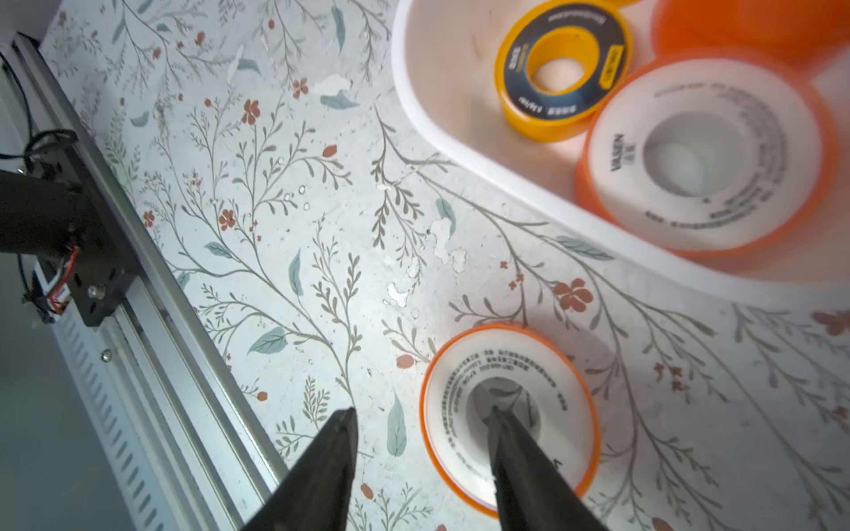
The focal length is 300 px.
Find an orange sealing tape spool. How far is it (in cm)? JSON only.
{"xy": [500, 366], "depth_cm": 12.5}
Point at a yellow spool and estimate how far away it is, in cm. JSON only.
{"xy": [580, 32], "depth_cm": 12.9}
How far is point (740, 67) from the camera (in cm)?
10.4
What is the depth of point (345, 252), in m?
0.185
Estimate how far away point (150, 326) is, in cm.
24.0
